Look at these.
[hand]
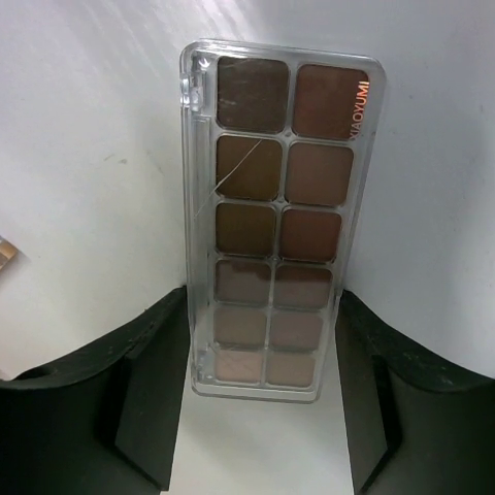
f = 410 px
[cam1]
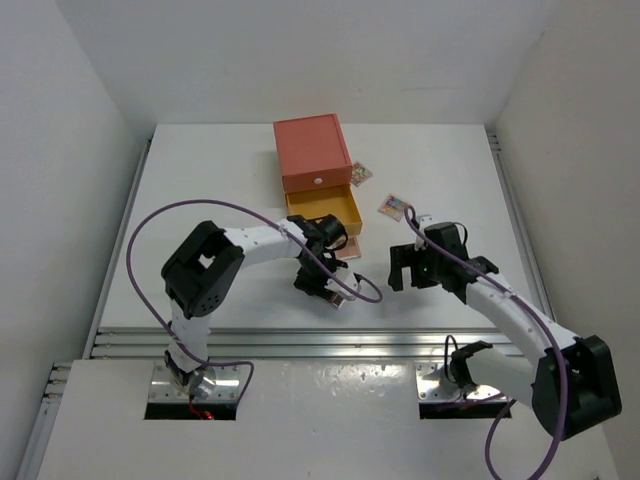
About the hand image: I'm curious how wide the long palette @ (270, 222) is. 2.2 inches.
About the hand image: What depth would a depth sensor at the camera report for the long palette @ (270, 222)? 5.1 inches.
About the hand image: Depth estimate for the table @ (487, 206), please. 5.1 inches.
